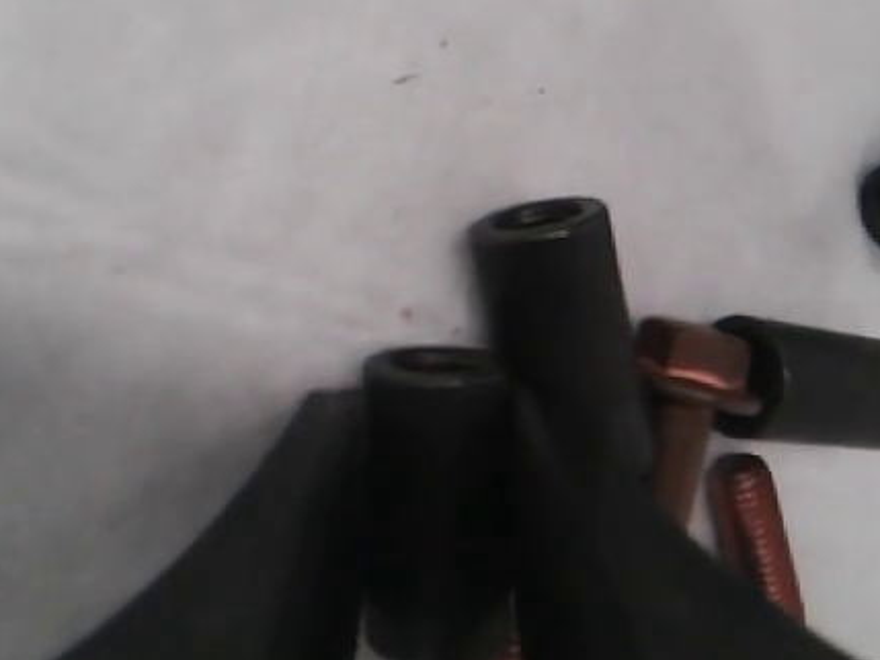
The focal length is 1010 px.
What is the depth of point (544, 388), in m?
0.12
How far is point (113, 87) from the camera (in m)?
0.11
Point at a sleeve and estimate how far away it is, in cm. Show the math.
Location: (431, 521)
Edges: (368, 507), (505, 507)
Apparent size = 505 - 368 = 137 px
Physical size ~ 1.4 cm
Depth = focal length * physical size / apparent size = 1010 * 1.4 / 137 = 10.3 cm
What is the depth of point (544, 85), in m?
0.13
